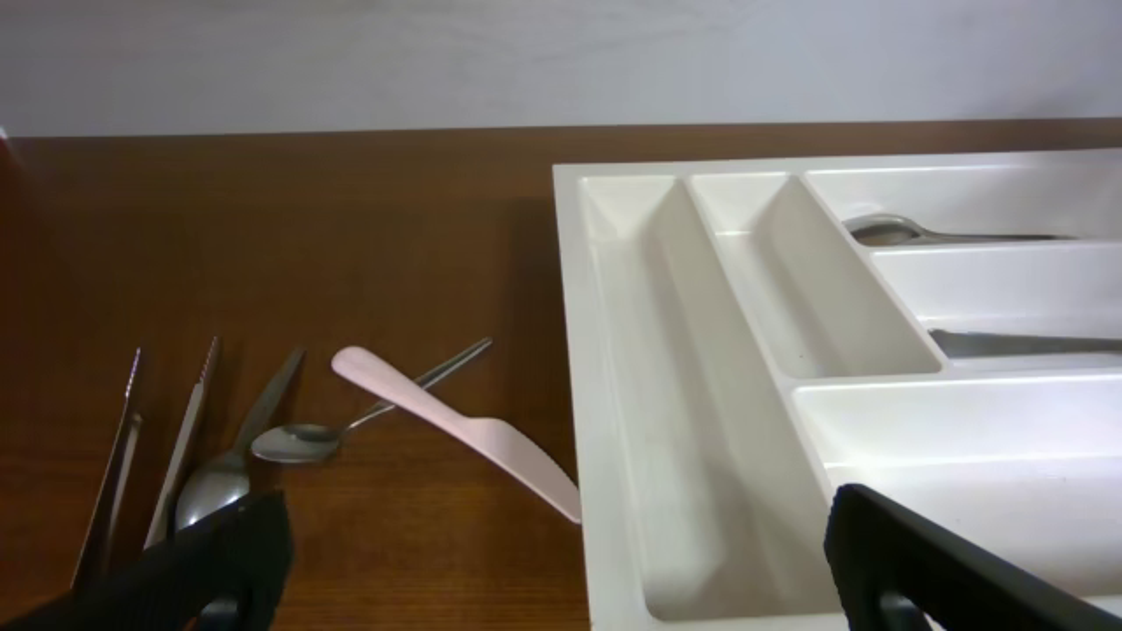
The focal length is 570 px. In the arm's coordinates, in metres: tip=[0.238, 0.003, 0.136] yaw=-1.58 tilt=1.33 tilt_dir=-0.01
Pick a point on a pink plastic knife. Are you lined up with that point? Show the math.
Pink plastic knife: at (456, 432)
Where the gripper would land if it went straight down: below the picture
Offset right in the picture ≈ -0.054 m
Offset up in the picture ≈ 0.137 m
Picture right, in the arm's axes = (cos(yaw), sin(yaw)) = (cos(-1.58), sin(-1.58)) = (-0.009, -1.000)
Picture up, in the arm's axes = (-sin(yaw), cos(yaw)) = (1.000, -0.009)
Move = offset right · picture right + offset up · picture up = -0.054 · (-0.009, -1.000) + 0.137 · (1.000, -0.009) = (0.137, 0.053) m
Target = tip + move = (0.238, 0.003) + (0.137, 0.053) = (0.375, 0.056) m
Length of the move = √(0.137² + 0.053²) = 0.147 m
Lined up (within 0.02 m)? 0.147 ≥ 0.02, so no
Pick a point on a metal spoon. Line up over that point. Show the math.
Metal spoon: at (298, 439)
Where the gripper would land if it went straight down: below the picture
Offset right in the picture ≈ -0.130 m
Offset up in the picture ≈ 0.126 m
Picture right, in the arm's axes = (cos(yaw), sin(yaw)) = (cos(-1.58), sin(-1.58)) = (-0.009, -1.000)
Picture up, in the arm's axes = (-sin(yaw), cos(yaw)) = (1.000, -0.009)
Move = offset right · picture right + offset up · picture up = -0.130 · (-0.009, -1.000) + 0.126 · (1.000, -0.009) = (0.127, 0.129) m
Target = tip + move = (0.238, 0.003) + (0.127, 0.129) = (0.365, 0.132) m
Length of the move = √(0.127² + 0.129²) = 0.181 m
Lined up before the move (within 0.02 m)? 0.181 ≥ 0.02, so no
